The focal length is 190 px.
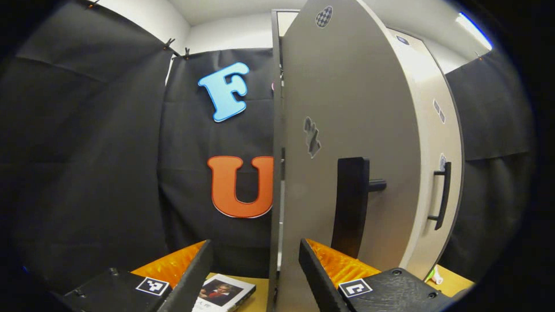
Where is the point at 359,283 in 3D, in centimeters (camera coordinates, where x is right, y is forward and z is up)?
(4.4, 6.5, -7.2)

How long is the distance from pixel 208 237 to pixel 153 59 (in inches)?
39.77

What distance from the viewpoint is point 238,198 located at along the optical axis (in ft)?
2.483

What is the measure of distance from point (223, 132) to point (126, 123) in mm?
438

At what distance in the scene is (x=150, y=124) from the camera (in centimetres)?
65.7

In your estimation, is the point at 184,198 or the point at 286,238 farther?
the point at 184,198

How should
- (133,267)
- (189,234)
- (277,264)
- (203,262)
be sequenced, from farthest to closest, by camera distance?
(189,234) > (133,267) > (277,264) > (203,262)

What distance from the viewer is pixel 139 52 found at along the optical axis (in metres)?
0.528

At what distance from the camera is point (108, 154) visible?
0.452 m

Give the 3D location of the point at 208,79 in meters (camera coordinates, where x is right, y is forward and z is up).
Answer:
(-0.347, 0.829, 0.459)

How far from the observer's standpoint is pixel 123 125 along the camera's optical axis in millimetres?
517

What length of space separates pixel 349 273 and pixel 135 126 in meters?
0.825

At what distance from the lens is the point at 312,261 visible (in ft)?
0.351

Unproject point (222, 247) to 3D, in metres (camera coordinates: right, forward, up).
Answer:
(-0.247, 0.715, -0.474)

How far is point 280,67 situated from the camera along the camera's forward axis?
33.7 cm

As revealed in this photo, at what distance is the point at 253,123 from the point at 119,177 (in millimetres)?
631

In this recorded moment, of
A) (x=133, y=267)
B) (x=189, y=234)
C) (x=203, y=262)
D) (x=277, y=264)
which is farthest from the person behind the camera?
(x=189, y=234)

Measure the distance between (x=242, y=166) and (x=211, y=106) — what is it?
1.200 feet

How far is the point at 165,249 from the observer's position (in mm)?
634

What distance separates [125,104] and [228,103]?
1.579 feet

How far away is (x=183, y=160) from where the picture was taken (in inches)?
29.21

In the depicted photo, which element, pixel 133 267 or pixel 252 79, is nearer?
pixel 133 267

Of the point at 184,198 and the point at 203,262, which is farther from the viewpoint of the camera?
the point at 184,198
